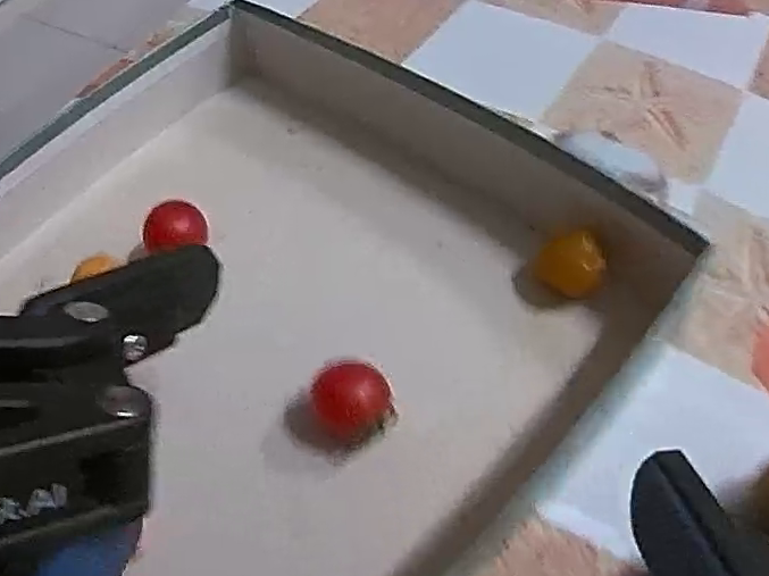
Q1. Let me know the depth of the red tomato near (353, 400). Don't use digits.
A1. seven inches

Q2. how wide is the red tomato near (353, 400), more than 0.41 inches?
A2. yes

